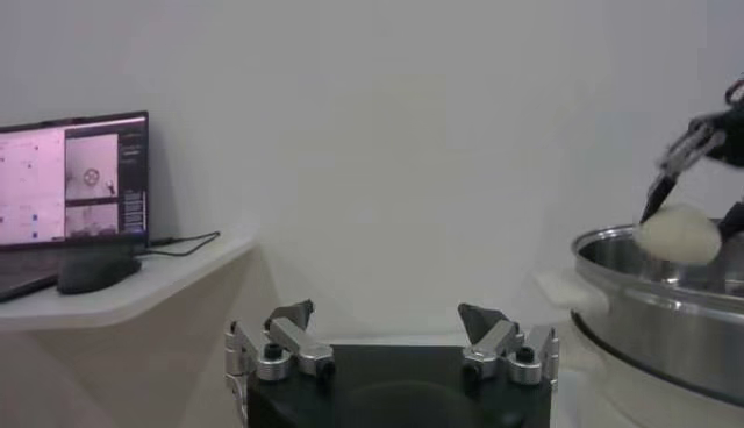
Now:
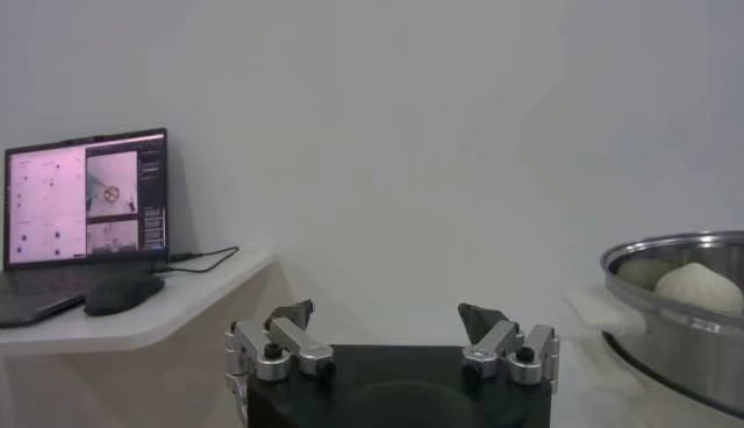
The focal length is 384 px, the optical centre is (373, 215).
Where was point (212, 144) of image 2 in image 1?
[194, 128]
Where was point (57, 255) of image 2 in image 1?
[34, 238]
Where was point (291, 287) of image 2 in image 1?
[272, 273]
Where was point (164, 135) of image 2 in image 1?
[146, 118]
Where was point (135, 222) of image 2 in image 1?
[115, 206]
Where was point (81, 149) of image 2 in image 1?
[61, 131]
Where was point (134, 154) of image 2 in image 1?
[114, 137]
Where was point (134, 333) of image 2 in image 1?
[104, 310]
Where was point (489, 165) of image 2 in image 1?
[471, 154]
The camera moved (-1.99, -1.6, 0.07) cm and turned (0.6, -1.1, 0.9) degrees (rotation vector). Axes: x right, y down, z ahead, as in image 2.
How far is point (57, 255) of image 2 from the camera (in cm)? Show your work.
Match in image 1: (34, 238)
Lens distortion: small
Without the rotation = (34, 238) rotated by (-0.6, 1.1, -0.9) degrees = (47, 247)
Parallax in x = 47 - 57 = -10 px
Pixels from centre = 47 - 373 = -326 px
Depth = (focal length * move right - pixels from centre * move ahead) / parallax = (384 * (-1.99) - (-326) * 0.07) / (-10) = (-764.16 - (-22.82)) / (-10) = -741.34 / (-10) = 74.1 cm
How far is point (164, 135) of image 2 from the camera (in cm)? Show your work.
Match in image 1: (146, 118)
Lens distortion: small
Without the rotation = (146, 118) rotated by (-0.6, 1.1, -0.9) degrees = (155, 127)
Parallax in x = 155 - 164 = -9 px, too small to triangulate
Depth ~ 71.7 cm
